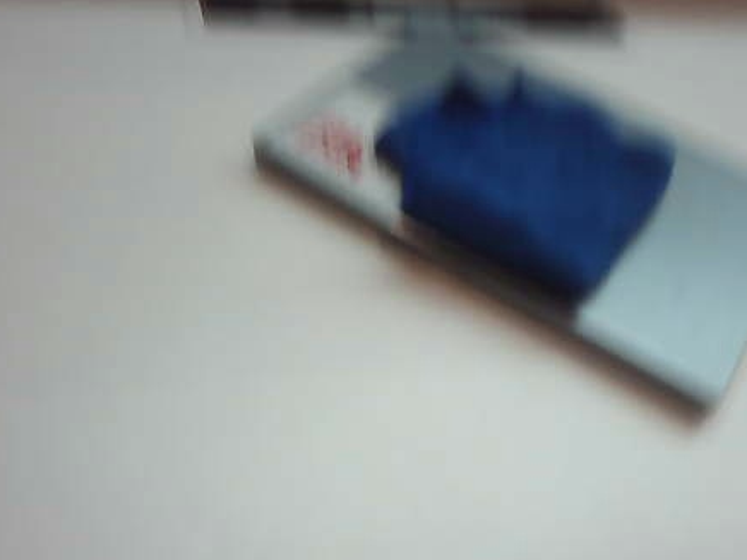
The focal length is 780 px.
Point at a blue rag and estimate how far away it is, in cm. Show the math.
Position in the image: (526, 175)
Opposite edges: (403, 108), (636, 232)
Apparent span = √((636 - 403)² + (232 - 108)²) = 264 px
Actual span ≈ 16.9 cm
Depth = focal length · actual span / apparent span = 780 · 16.9 / 264 = 49.9 cm
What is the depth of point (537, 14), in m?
0.718
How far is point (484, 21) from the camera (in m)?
0.693
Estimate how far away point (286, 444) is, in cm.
38.0
